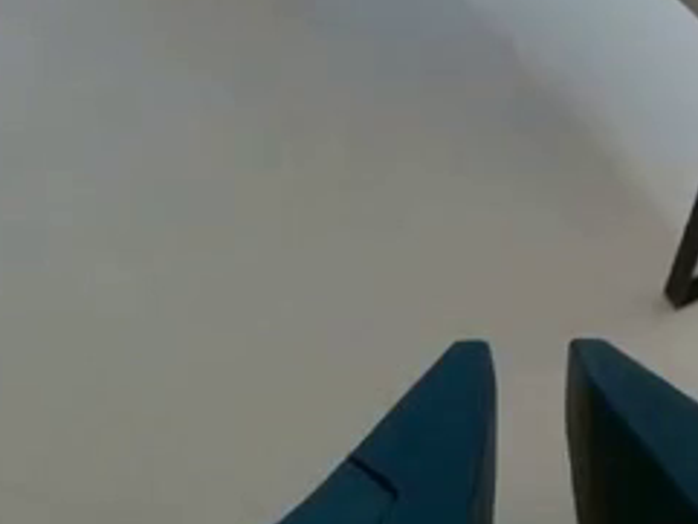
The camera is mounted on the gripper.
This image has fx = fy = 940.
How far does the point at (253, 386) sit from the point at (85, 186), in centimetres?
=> 14 centimetres
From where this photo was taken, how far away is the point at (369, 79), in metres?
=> Roughly 0.50 metres.
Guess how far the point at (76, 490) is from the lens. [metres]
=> The depth is 0.37 metres.
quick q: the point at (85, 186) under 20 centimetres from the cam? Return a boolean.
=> false
